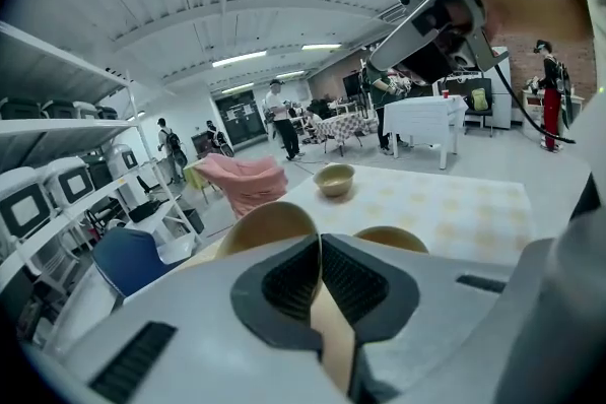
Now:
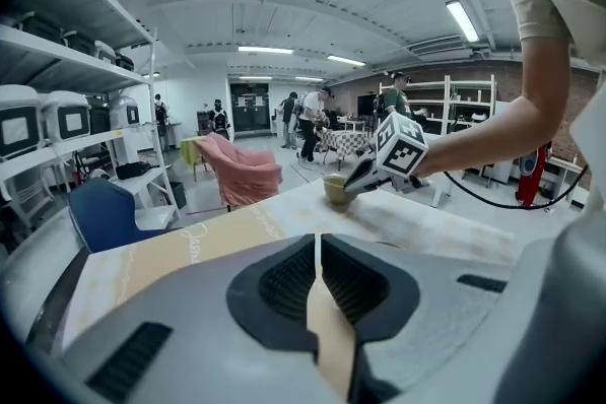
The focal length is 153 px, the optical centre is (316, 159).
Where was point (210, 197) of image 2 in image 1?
[225, 215]
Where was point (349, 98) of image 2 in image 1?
[335, 83]
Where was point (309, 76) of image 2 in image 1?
[289, 72]
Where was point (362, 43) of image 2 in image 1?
[332, 24]
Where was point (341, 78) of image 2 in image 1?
[321, 65]
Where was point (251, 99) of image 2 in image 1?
[239, 110]
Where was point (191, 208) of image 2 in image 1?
[210, 230]
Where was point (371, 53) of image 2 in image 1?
[343, 32]
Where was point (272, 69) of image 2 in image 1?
[251, 75]
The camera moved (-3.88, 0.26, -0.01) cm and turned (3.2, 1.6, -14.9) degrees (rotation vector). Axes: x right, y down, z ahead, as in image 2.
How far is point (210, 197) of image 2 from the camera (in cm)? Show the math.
In image 1: (225, 215)
Lens distortion: too large to triangulate
Depth ≈ 186.9 cm
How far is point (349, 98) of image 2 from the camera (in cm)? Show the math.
In image 1: (335, 83)
Lens distortion: small
Corrected for the turn = (335, 83) rotated by (-3.2, -1.6, 14.9) degrees = (348, 100)
Shift in y = 100 - 98 = 2 px, too small to triangulate
Depth ≈ 553.3 cm
